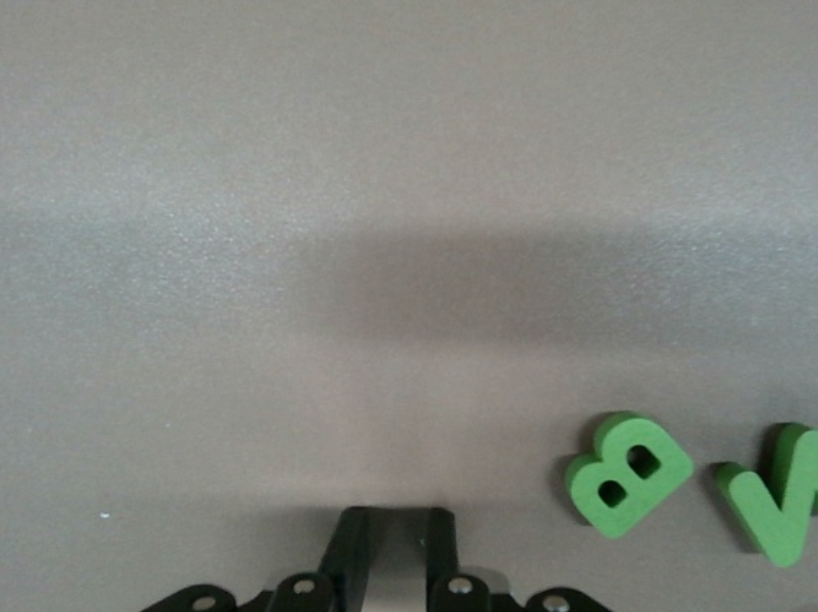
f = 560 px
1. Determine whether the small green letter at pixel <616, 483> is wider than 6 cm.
Nope
